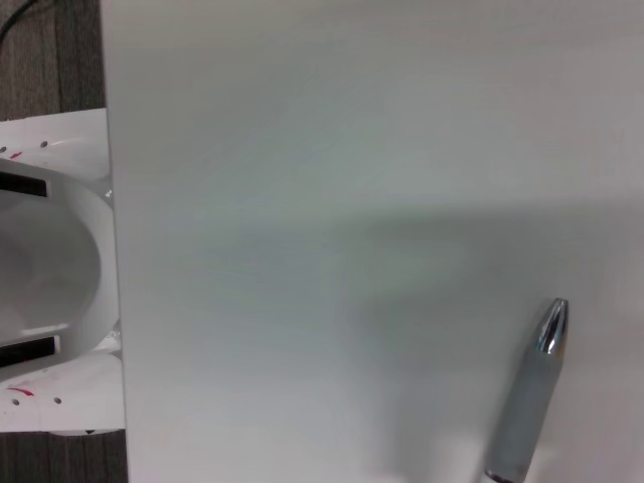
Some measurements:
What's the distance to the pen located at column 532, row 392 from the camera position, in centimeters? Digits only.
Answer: 18.1
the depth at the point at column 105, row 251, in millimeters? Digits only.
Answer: 638
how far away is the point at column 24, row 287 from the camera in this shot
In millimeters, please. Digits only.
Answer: 530
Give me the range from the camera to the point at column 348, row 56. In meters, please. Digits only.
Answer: 0.198
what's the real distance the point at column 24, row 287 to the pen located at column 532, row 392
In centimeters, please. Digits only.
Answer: 47.5
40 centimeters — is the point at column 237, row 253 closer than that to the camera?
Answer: Yes
